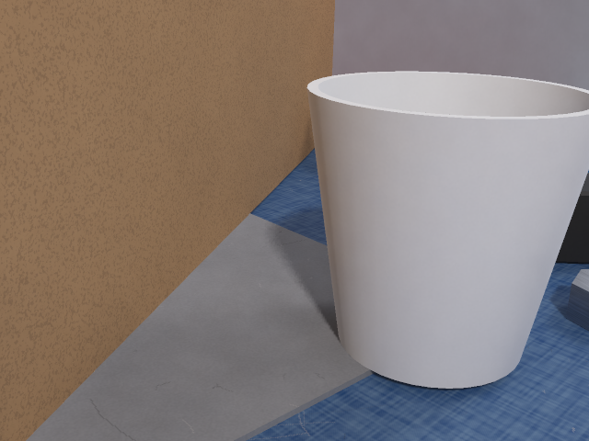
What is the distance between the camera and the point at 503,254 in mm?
167

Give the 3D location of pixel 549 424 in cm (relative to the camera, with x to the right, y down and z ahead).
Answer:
(6.8, 5.4, 17.6)

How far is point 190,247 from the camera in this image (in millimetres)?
253

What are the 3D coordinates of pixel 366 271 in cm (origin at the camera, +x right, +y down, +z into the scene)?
(2.0, 1.4, 18.0)

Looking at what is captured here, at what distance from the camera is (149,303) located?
0.732 feet

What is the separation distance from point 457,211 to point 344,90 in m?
0.068

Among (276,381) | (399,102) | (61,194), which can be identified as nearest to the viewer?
(61,194)

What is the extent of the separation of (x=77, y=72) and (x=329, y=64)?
1.055ft

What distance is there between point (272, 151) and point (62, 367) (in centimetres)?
19.9

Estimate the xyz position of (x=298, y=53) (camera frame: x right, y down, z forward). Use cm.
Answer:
(0.2, -9.6, 38.3)

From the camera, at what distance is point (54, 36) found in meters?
0.157

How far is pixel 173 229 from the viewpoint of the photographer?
0.236 meters

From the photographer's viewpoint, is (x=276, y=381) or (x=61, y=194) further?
(x=276, y=381)

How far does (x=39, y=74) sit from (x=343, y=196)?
0.080m

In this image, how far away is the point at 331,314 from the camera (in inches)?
8.95

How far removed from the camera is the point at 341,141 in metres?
0.169

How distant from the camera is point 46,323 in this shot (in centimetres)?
16.6

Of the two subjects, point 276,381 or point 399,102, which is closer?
point 276,381

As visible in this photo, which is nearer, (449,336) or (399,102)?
(449,336)

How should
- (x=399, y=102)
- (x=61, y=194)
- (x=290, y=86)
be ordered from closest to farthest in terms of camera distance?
(x=61, y=194), (x=399, y=102), (x=290, y=86)

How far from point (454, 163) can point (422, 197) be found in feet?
0.038

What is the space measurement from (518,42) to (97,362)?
4.660 metres

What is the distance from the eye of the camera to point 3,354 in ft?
0.494
